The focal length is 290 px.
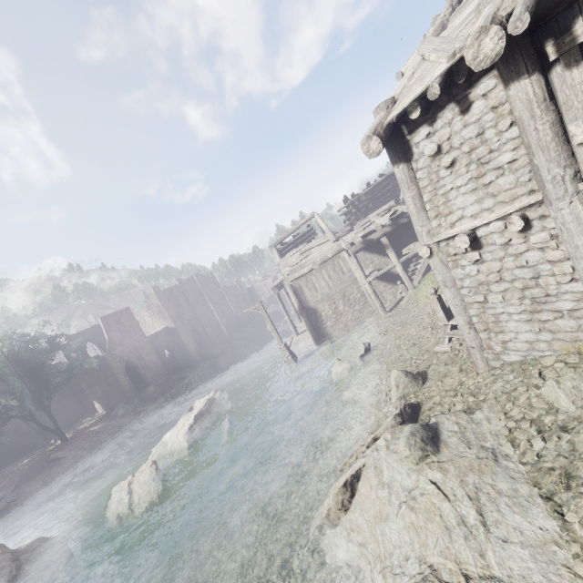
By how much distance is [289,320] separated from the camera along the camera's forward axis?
2753cm

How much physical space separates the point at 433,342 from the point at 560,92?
8.27 metres

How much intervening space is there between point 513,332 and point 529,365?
735 millimetres

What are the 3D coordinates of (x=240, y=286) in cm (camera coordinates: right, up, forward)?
(-1051, 102, 5953)

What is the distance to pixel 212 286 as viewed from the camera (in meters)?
53.0

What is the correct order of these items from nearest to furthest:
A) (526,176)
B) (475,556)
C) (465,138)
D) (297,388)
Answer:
(475,556) < (526,176) < (465,138) < (297,388)

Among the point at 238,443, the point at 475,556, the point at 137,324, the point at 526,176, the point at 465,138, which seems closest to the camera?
the point at 475,556

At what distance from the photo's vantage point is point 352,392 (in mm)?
12242

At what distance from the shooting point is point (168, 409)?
92.5 feet

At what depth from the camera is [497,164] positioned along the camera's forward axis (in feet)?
18.1

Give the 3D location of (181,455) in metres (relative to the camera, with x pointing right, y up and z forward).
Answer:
(-6.22, -9.32, 16.52)

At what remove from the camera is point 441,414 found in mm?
6828

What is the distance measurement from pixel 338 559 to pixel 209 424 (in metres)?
15.0

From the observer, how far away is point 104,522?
14.6 m

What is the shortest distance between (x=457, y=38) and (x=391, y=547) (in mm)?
9137

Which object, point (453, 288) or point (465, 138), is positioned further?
point (453, 288)

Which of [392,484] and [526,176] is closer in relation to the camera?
[526,176]

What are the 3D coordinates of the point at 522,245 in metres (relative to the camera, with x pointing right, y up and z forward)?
(4.51, 0.90, 5.70)

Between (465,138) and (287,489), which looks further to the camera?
(287,489)

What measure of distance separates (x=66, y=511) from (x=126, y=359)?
59.5 ft

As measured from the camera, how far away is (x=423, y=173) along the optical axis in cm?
674

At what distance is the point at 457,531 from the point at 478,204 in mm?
5821

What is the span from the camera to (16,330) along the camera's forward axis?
26.5 meters
